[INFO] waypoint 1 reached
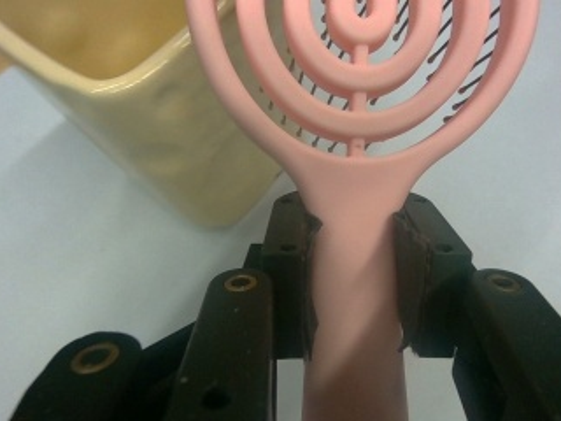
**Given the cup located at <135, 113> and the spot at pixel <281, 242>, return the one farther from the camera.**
cup located at <135, 113>

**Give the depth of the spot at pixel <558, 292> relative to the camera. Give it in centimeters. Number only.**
17.0

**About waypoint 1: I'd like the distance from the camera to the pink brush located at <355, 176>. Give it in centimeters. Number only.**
7.2

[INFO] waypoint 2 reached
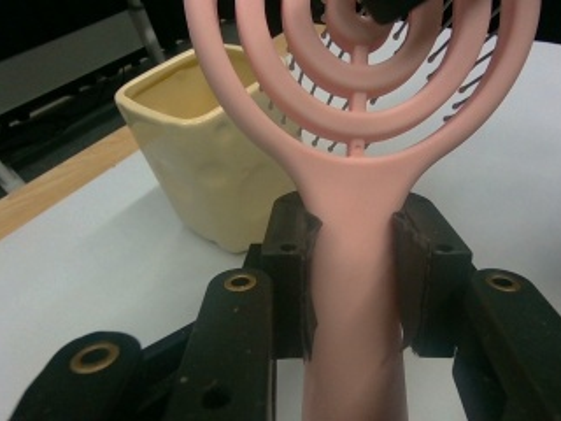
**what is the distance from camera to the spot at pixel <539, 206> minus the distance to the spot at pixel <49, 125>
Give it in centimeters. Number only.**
-158.5

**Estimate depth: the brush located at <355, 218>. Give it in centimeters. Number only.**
7.7

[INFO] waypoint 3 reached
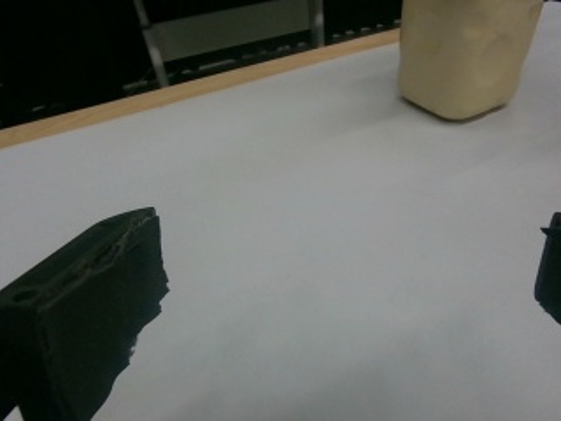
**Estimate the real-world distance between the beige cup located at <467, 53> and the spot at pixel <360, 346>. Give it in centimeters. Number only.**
22.1

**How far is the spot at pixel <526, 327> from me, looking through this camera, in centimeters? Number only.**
16.5

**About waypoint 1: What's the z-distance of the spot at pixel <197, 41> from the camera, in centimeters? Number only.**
7.0

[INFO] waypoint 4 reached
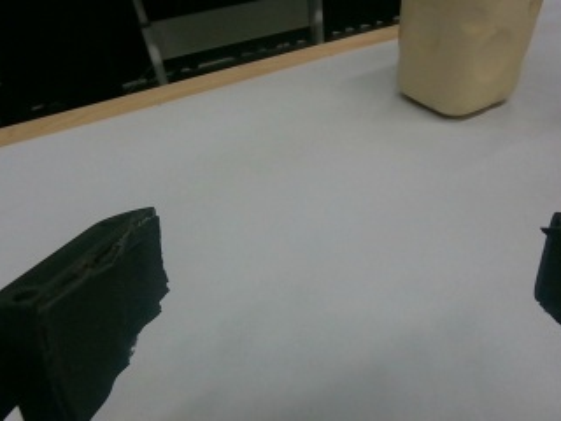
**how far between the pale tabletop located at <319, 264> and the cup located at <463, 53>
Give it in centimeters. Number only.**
19.0

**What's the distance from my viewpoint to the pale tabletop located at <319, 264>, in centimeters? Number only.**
20.6

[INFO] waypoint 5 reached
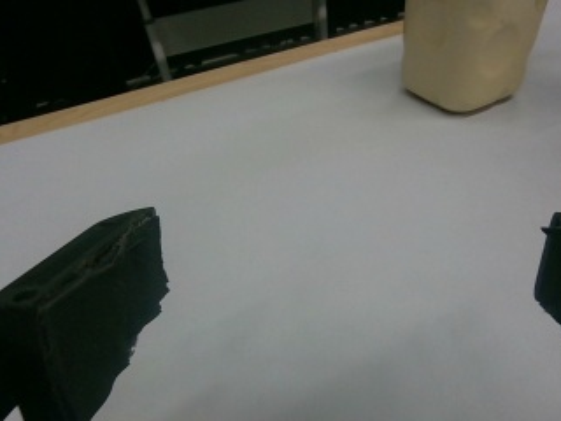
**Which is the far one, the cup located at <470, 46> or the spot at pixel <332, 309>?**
cup located at <470, 46>

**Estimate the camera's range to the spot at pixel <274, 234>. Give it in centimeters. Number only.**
22.4

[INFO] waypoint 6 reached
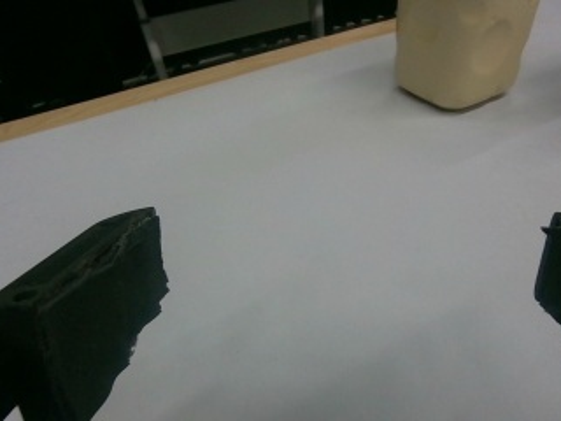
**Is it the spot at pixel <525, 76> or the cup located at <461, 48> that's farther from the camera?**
spot at pixel <525, 76>

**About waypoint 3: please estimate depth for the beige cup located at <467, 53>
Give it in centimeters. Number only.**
26.3

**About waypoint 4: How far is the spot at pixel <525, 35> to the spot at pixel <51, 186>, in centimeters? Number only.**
37.0

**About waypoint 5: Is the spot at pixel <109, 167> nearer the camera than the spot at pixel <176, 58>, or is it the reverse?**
spot at pixel <109, 167>

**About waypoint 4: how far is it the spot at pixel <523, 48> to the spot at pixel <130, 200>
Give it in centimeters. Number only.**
31.4

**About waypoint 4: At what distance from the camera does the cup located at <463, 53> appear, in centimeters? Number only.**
26.4

